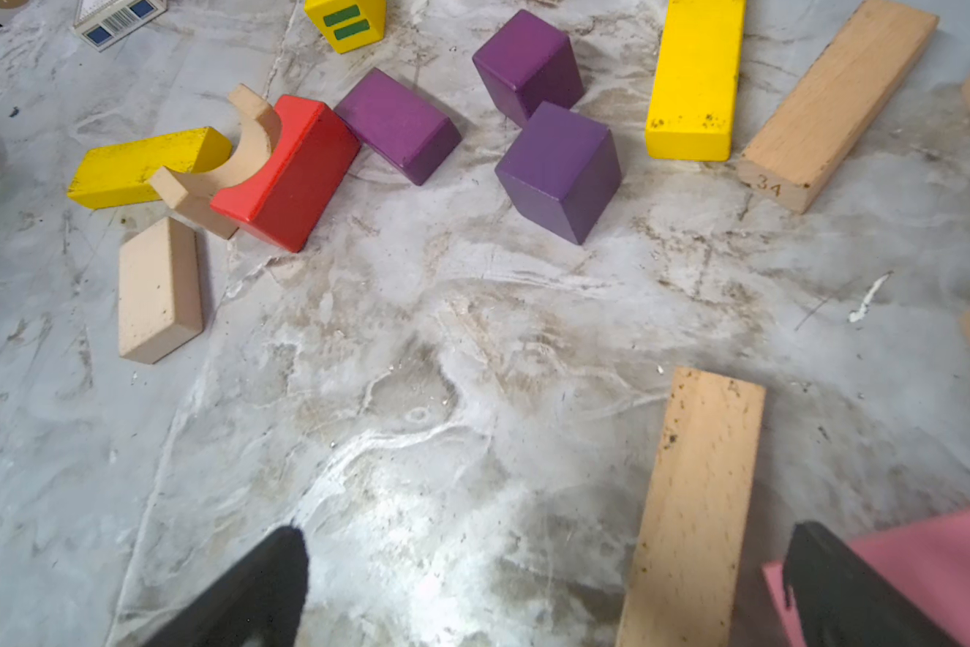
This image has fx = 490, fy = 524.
### Moving your eyes downward from the top of the picture, which do you hit first: the tan block seen at (693,520) or the red arch block seen at (290,176)?
the red arch block

### Is the gripper's horizontal pixel coordinate smaller or larger than the long yellow bar's, when x is measured from the left edge of the camera image?
smaller

### Suppose the picture were reflected as in a mirror. Where would the gripper sit relative to the long yellow bar, left or right?
right

### If you stood in front of the camera looking at it, would the tan block seen at (693,520) be on your right?
no

### If a strip of tape covers one side edge of the picture far enough to hide the tan block seen at (693,520) but not the pink block seen at (967,585), which edge is it on: right or left?
left

### If the tan block seen at (693,520) and the red arch block seen at (290,176) were lined up directly in front of the lens without changing how far each is from it, which would be at least partly hidden, the red arch block seen at (290,176) or the tan block seen at (693,520)?
the red arch block

